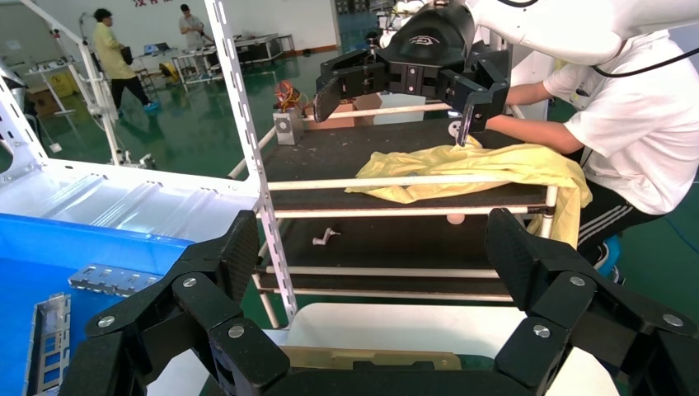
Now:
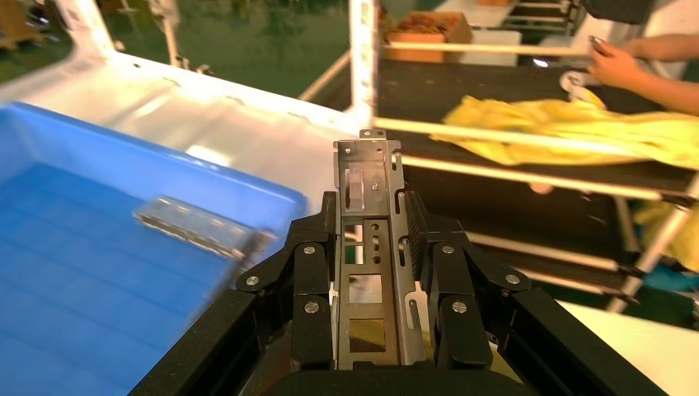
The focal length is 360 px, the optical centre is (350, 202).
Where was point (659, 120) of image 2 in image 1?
[511, 151]
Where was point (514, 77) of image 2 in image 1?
[414, 131]
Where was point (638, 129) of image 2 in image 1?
[496, 159]
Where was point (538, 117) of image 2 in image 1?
[431, 161]
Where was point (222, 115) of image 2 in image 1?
[146, 197]
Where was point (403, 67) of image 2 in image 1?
[322, 134]
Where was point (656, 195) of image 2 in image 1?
[525, 209]
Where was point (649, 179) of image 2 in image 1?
[516, 197]
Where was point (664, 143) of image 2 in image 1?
[516, 168]
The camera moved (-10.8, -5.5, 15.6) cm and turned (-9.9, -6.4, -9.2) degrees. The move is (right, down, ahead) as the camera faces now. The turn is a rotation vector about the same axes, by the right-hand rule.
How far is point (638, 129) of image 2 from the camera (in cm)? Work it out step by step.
In image 1: (496, 159)
Lens distortion: small
Without the rotation = (496, 159) rotated by (9.9, 6.4, 9.2) degrees = (562, 120)
Shift in x = 562 − 638 = -76 px
Pixels from centre = 562 − 350 = 212 px
Depth = (focal length × move right − pixels from centre × move ahead) ÷ shift = (360 × (-10.8) − 212 × 15.6) ÷ (-76) = (-3888 − 3307.2) ÷ (-76) = -7195.2 ÷ (-76) = 94.7 cm
